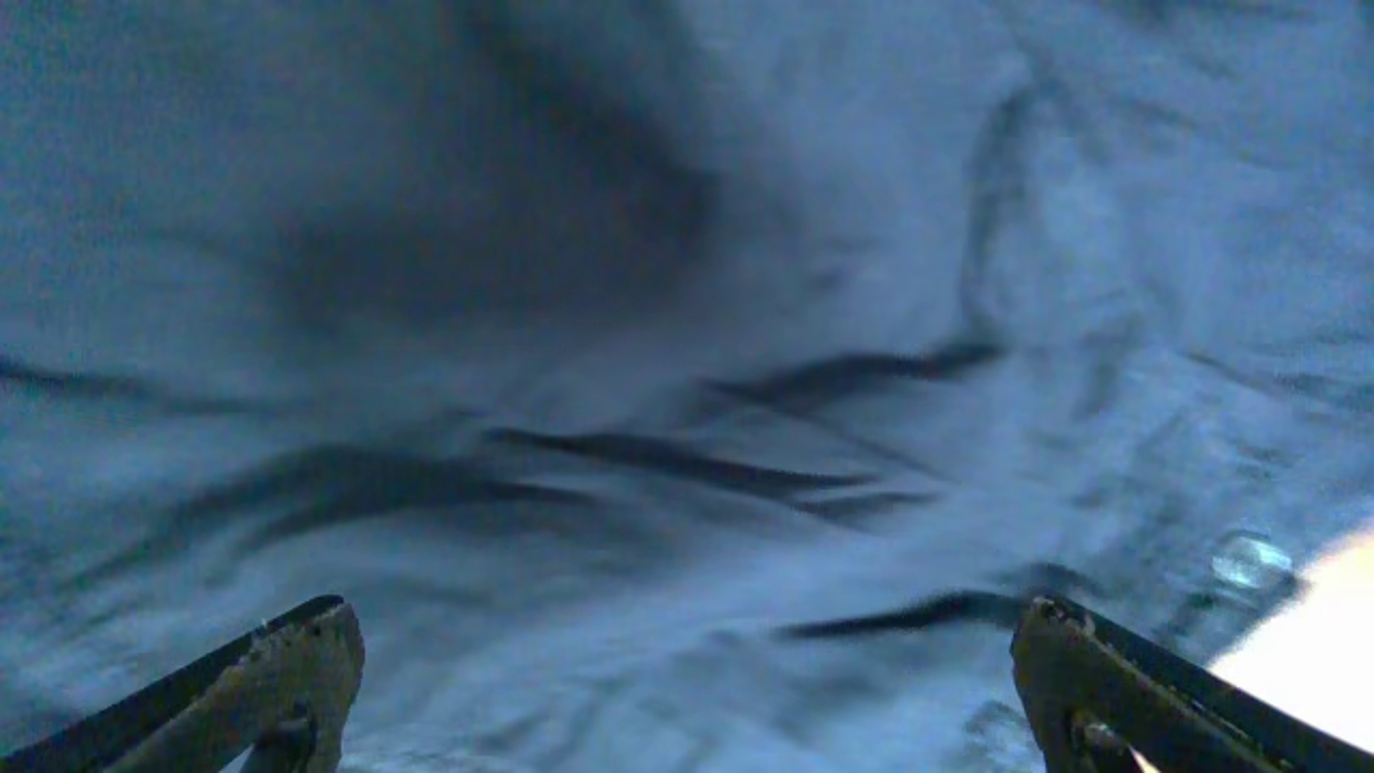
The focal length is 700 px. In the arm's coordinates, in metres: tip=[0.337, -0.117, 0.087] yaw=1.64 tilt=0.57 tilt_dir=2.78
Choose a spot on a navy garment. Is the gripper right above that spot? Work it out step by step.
Navy garment: pixel (623, 331)
Spot straight below the gripper: (597, 532)
Offset right in the image: about 0.006 m
Offset up in the image: about 0.054 m
Image right, in the arm's axes = (cos(yaw), sin(yaw)) = (cos(1.64), sin(1.64)) = (-0.069, 0.998)
Image up, in the arm's axes = (-sin(yaw), cos(yaw)) = (-0.998, -0.069)
Move = offset right * image right + offset up * image up = 0.006 * (-0.069, 0.998) + 0.054 * (-0.998, -0.069) = (-0.054, 0.002) m
Goal = tip + move = (0.337, -0.117) + (-0.054, 0.002) = (0.283, -0.115) m
Length of the move = sqrt((-0.054)^2 + 0.002^2) = 0.054 m
Lined up (within 0.02 m)? 0.054 >= 0.02, so no
